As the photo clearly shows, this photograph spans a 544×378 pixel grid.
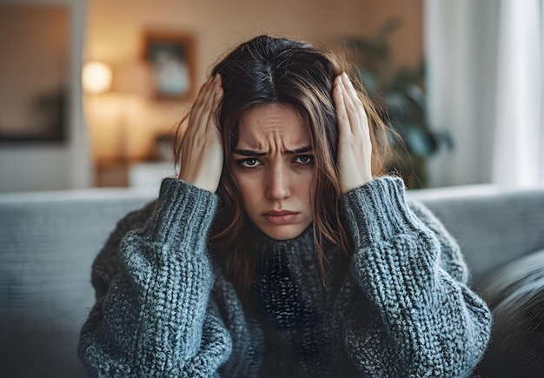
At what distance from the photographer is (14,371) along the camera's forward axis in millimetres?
1235

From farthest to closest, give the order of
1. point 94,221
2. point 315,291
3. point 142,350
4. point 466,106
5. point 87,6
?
point 87,6 > point 466,106 > point 94,221 > point 315,291 > point 142,350

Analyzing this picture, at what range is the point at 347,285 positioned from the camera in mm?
1040

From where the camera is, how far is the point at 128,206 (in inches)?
55.3

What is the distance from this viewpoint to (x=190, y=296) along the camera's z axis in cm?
93

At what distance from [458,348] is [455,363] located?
0.9 inches

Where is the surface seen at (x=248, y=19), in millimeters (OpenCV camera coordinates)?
(-208, -1473, 5090)

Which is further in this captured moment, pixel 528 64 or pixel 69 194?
pixel 528 64

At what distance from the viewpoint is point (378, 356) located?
93cm

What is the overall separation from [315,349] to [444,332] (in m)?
0.27

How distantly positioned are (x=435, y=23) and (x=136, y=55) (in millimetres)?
2657

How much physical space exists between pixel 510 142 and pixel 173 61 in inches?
127

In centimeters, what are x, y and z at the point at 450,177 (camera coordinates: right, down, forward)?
(93, -6, 304)

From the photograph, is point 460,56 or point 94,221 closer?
point 94,221

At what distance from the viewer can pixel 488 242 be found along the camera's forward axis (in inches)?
56.7

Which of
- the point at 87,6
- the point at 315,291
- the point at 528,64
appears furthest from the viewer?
the point at 87,6

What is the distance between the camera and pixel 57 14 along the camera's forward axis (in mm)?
4078

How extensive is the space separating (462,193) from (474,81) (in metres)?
1.41

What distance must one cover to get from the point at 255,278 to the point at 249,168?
0.23m

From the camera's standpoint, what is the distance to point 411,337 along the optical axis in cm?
89

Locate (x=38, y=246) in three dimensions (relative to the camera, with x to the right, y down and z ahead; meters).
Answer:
(-0.52, 0.13, 1.30)

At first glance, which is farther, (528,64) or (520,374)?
(528,64)

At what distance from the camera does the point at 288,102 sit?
0.97 meters
